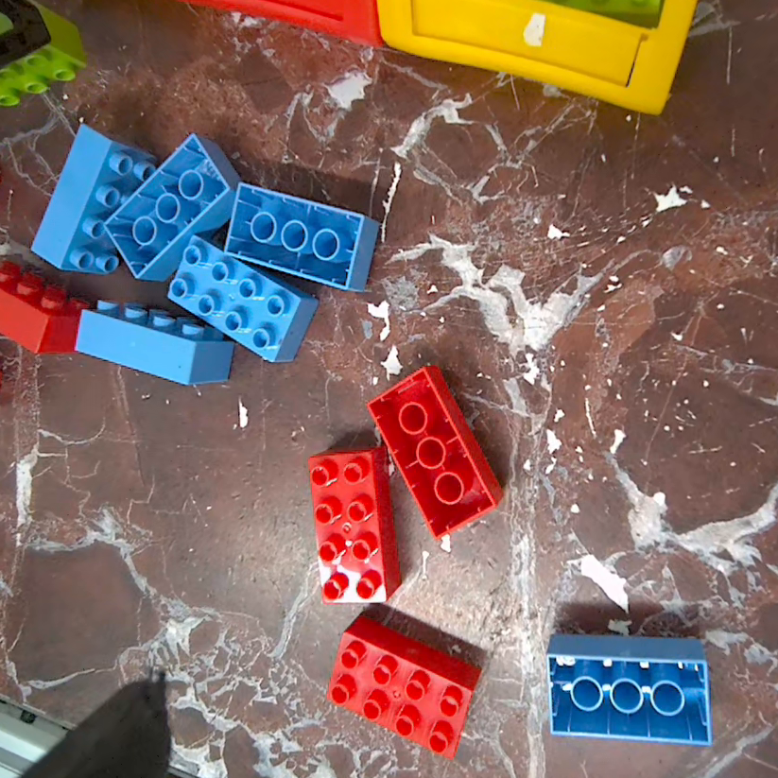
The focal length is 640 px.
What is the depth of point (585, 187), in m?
0.283
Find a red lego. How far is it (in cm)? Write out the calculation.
Position in the image: (404, 684)
Endpoints: (340, 655), (465, 714)
Size in the image = √((465 − 340)² + (714 − 655)²) = 138 px
Real size ≈ 6.1 cm
Depth = focal length × real size / size in the image = 640 × 6.1 / 138 = 28.3 cm
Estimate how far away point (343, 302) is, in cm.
31.0
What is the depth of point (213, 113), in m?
0.323
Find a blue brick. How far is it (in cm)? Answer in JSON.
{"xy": [631, 688], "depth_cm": 27.0}
